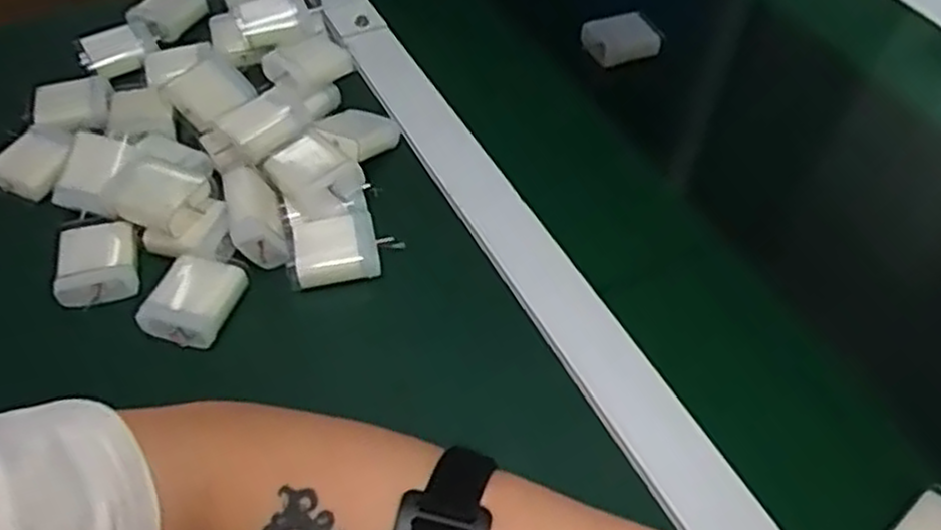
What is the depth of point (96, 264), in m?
0.44
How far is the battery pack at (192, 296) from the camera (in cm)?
43.5
